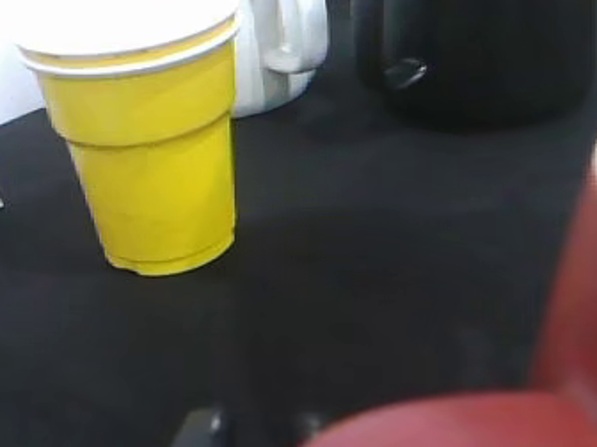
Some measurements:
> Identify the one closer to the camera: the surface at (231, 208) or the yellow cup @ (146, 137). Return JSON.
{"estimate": "yellow cup @ (146, 137)"}
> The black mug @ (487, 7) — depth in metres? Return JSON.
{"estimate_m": 0.343}
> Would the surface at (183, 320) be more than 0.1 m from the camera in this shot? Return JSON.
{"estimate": true}
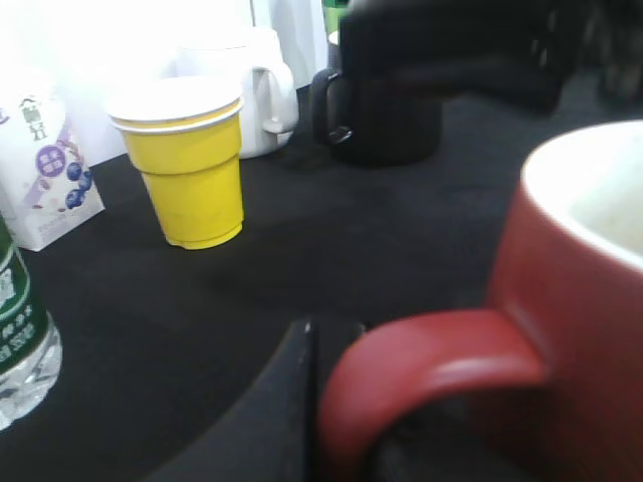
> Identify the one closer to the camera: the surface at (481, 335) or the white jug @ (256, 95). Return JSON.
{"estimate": "surface at (481, 335)"}
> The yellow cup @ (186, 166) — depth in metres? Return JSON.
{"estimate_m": 0.257}
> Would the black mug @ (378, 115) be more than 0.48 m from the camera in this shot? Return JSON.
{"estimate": false}
